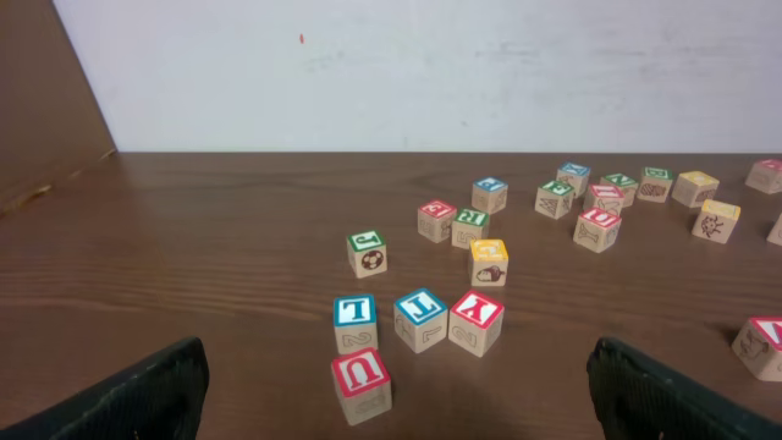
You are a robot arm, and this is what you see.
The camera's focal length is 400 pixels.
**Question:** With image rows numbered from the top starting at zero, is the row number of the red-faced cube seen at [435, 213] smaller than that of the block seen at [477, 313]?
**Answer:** yes

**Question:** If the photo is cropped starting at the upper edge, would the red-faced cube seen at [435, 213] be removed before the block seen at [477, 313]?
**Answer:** yes

